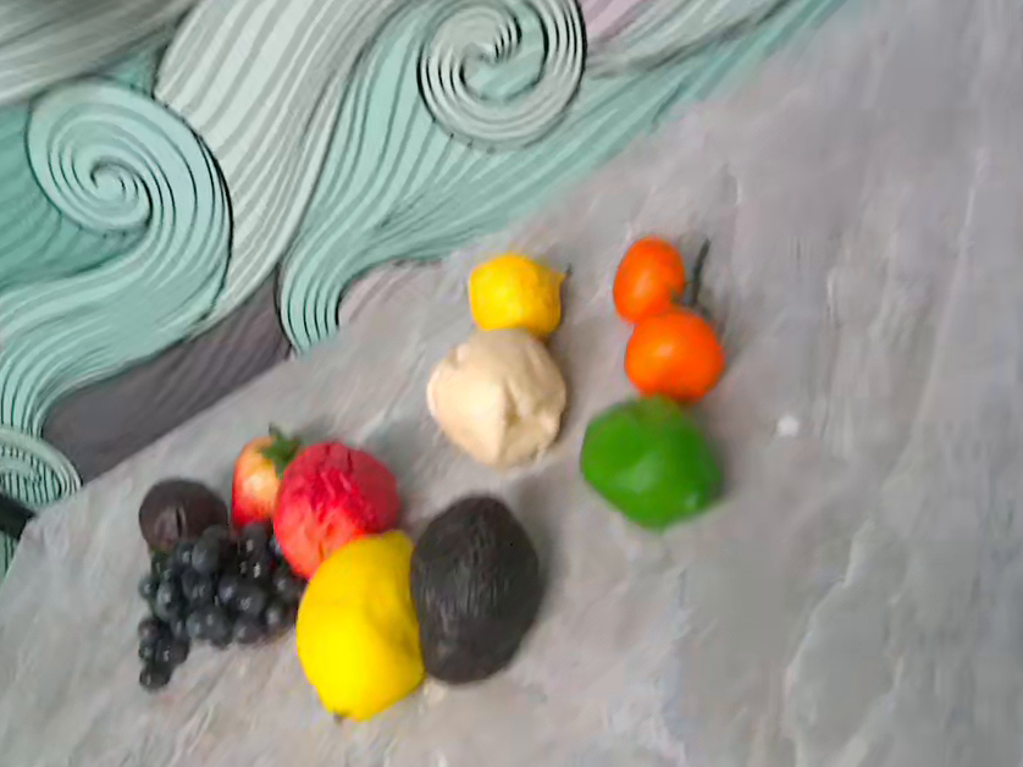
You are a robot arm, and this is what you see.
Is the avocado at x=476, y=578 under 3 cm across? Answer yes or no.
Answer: no
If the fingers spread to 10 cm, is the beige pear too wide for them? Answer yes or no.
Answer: no
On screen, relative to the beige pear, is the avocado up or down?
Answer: down
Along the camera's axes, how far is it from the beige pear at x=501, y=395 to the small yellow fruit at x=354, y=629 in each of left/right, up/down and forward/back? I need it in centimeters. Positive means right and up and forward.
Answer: -7.0, -10.3, -2.1
